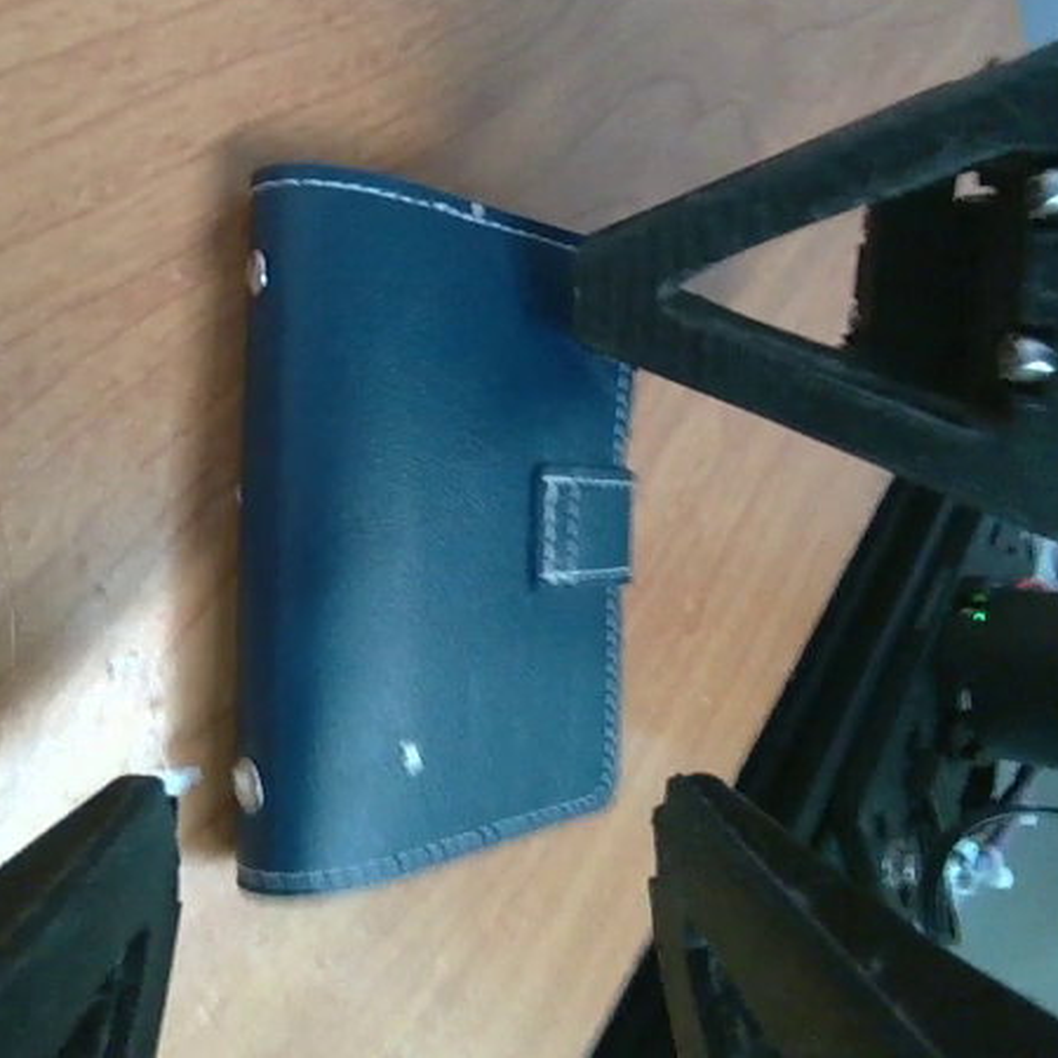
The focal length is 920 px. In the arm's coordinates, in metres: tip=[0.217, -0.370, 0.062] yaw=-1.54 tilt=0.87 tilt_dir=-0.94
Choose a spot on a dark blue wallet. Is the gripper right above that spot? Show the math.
Dark blue wallet: at (436, 494)
Spot straight below the gripper: (165, 745)
Gap right in the image ≈ 0.033 m
Gap up in the image ≈ 0.036 m
Image right, in the arm's axes = (cos(yaw), sin(yaw)) = (cos(-1.54), sin(-1.54)) = (0.031, -1.000)
Image up, in the arm's axes = (-sin(yaw), cos(yaw)) = (1.000, 0.031)
Move = gap right · image right + gap up · image up = 0.033 · (0.031, -1.000) + 0.036 · (1.000, 0.031) = (0.037, -0.032) m
New position = tip + move = (0.217, -0.370) + (0.037, -0.032) = (0.254, -0.402) m
Distance to move = √(0.037² + (-0.032)²) = 0.049 m
Lined up (within 0.02 m)? 0.049 ≥ 0.02, so no
